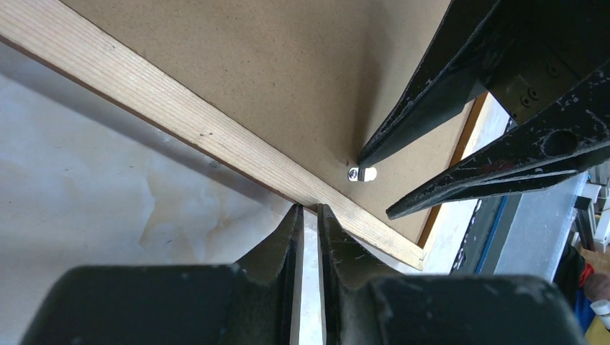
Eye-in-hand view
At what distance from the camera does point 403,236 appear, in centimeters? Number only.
21.8
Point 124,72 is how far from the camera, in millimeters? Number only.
91
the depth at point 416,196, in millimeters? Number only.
140
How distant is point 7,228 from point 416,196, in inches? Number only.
5.8
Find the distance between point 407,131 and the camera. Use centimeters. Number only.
15.2
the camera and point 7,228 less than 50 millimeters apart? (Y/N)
N
